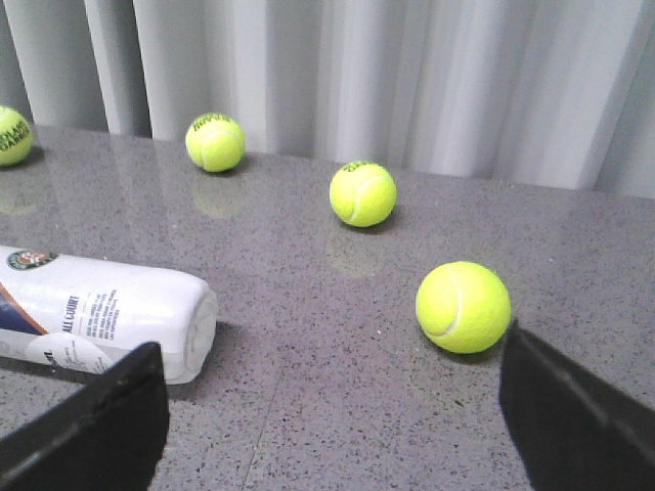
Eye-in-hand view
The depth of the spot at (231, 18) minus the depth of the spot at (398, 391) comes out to 25.6 cm.
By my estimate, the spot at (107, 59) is 64.7 cm from the camera.
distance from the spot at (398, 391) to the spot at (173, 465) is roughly 15.0 cm
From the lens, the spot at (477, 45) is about 56.8 cm away.
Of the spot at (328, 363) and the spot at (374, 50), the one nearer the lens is the spot at (328, 363).
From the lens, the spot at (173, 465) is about 29.4 cm away.
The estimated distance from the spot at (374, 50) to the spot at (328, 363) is 38.5 cm.
